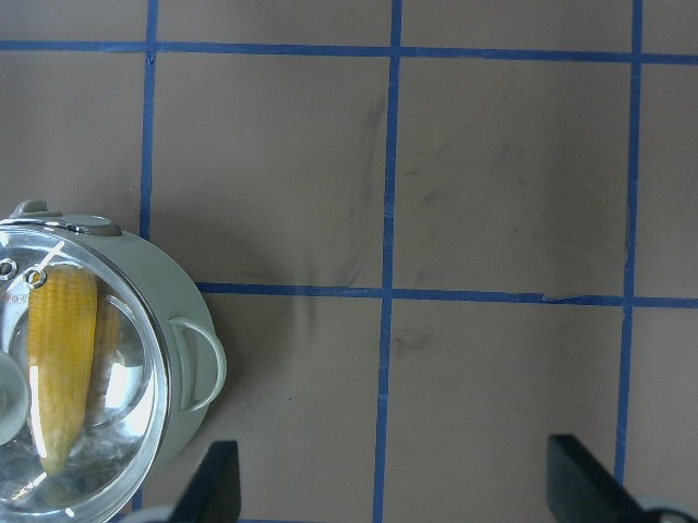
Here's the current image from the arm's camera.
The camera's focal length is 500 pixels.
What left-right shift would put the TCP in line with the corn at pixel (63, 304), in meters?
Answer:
left by 0.248
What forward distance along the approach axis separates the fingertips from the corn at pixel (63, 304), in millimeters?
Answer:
252
